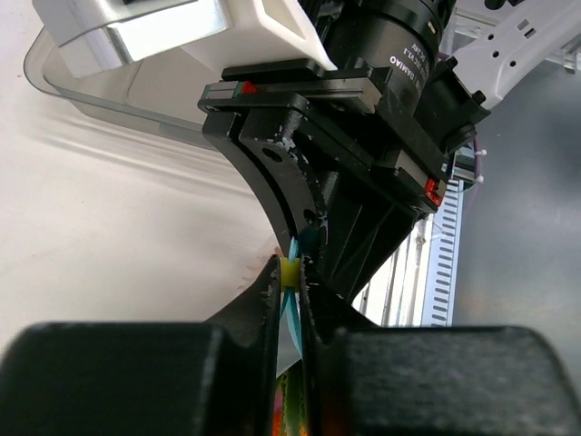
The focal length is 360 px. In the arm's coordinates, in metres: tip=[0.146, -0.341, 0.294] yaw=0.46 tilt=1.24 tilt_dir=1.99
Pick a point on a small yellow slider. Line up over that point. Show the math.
Small yellow slider: pixel (289, 272)
Where the gripper would land: (265, 320)
Offset right in the picture: about -0.002 m
Offset up in the picture: about -0.006 m (measured parallel to the ground, though from here the point appears above the landing spot)
Picture right, in the arm's axes = (cos(yaw), sin(yaw)) = (cos(0.46), sin(0.46)) = (0.896, 0.444)
Picture up, in the arm's axes = (-sin(yaw), cos(yaw)) = (-0.444, 0.896)
Move = offset right * picture right + offset up * picture up = -0.002 * (0.896, 0.444) + (-0.006) * (-0.444, 0.896) = (0.001, -0.006) m
New position = tip + move = (0.146, -0.341) + (0.001, -0.006) = (0.147, -0.347) m
Length of the move = sqrt(0.001^2 + (-0.006)^2) = 0.006 m
Already lined up (within 0.02 m)? 0.006 < 0.02, so yes
